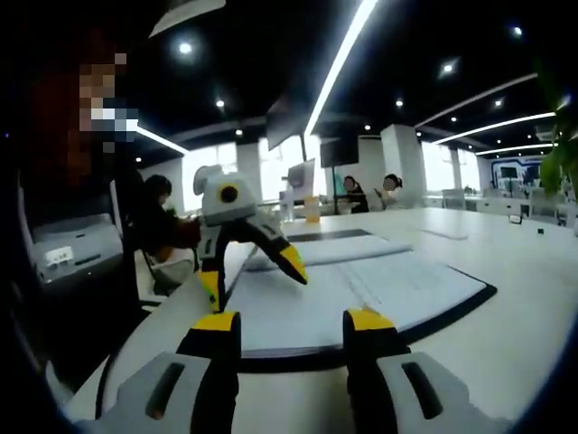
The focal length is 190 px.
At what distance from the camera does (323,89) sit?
2.377m

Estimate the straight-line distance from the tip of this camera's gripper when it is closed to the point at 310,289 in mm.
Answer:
90

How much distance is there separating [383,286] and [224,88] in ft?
11.569

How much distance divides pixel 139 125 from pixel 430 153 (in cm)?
728.6

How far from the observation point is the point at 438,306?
0.132 metres

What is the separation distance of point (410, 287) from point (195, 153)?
18.524 feet

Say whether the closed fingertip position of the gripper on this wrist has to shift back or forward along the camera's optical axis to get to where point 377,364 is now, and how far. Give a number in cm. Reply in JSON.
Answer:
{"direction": "back", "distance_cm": 7.3}

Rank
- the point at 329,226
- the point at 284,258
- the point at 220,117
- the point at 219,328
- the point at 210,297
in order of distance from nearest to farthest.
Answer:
1. the point at 219,328
2. the point at 210,297
3. the point at 284,258
4. the point at 329,226
5. the point at 220,117

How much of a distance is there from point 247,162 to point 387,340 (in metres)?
5.032

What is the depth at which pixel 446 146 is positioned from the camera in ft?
13.788

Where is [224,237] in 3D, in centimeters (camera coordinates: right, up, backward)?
(-9.0, -1.8, -24.8)

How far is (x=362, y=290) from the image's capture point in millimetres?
195

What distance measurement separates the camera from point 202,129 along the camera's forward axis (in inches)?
144.34

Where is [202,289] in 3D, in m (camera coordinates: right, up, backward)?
(-0.126, -0.094, -0.242)

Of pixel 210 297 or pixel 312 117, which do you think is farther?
pixel 312 117

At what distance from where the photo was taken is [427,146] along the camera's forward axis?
4253mm

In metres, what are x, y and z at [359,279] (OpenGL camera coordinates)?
(0.086, -0.070, -0.222)

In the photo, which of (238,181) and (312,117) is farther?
(312,117)

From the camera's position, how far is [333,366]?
10.0 centimetres

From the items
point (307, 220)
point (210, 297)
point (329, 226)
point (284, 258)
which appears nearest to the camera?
point (210, 297)

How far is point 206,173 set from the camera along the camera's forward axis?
0.239m

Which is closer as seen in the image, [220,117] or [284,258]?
[284,258]

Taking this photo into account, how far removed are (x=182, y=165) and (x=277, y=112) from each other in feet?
15.069

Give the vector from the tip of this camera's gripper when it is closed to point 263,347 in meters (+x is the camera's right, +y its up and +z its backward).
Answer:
(-0.032, -0.039, 0.005)

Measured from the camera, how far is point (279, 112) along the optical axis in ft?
4.036

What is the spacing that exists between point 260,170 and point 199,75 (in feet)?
9.519

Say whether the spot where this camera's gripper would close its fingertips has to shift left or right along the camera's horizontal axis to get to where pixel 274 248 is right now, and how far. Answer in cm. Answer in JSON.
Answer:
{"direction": "left", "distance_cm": 3.1}
